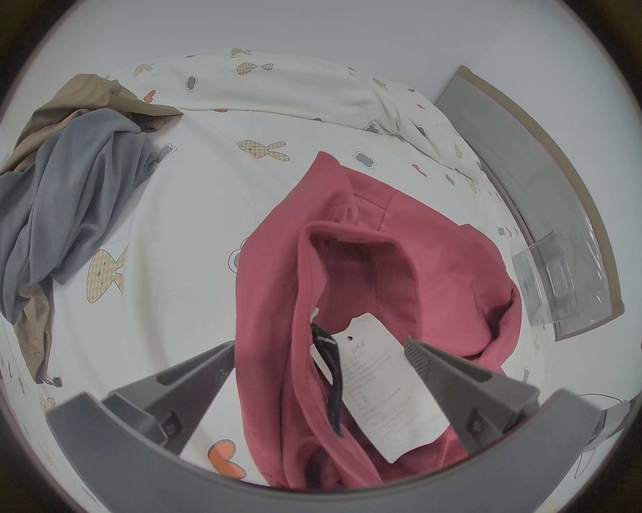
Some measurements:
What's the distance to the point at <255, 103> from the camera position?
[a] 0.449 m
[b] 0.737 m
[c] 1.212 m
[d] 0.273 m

d

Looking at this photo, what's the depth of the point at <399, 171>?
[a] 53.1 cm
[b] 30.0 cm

b

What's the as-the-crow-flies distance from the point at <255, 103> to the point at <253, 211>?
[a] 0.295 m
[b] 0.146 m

a

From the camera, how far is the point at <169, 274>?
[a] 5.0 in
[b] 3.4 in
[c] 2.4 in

a

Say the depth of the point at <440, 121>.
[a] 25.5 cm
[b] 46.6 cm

b

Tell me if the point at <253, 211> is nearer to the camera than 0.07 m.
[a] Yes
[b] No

b

